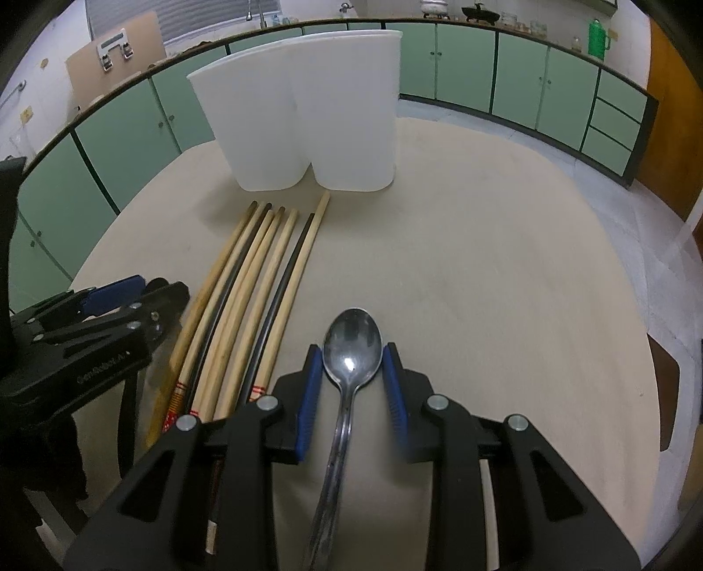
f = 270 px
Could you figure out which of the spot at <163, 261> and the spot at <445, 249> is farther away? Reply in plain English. The spot at <163, 261> is further away.
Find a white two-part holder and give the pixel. <308, 114>
